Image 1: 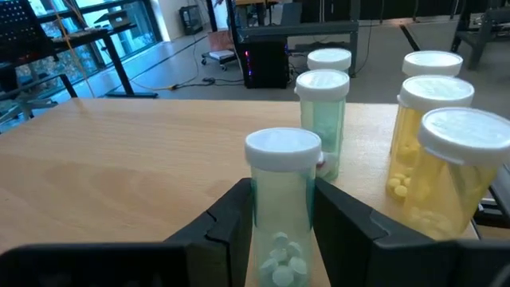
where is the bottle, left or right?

Right

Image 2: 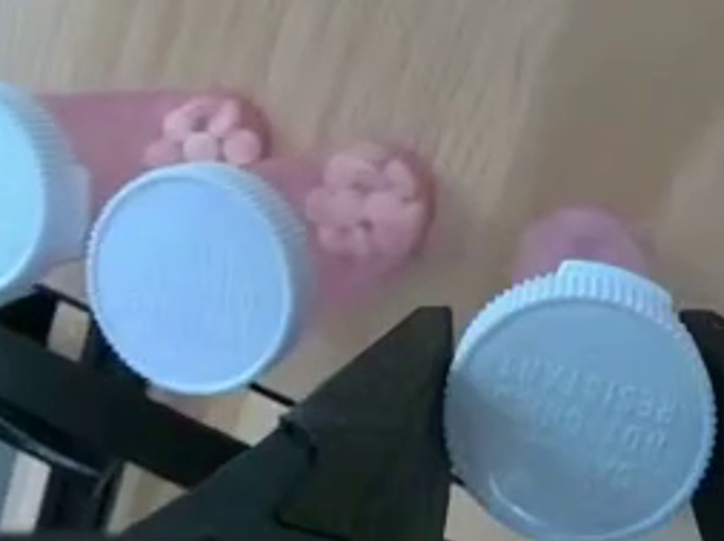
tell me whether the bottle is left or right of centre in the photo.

Left

